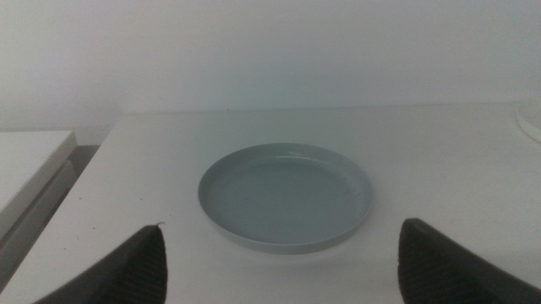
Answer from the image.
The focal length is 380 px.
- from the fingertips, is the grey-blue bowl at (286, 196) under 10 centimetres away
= No
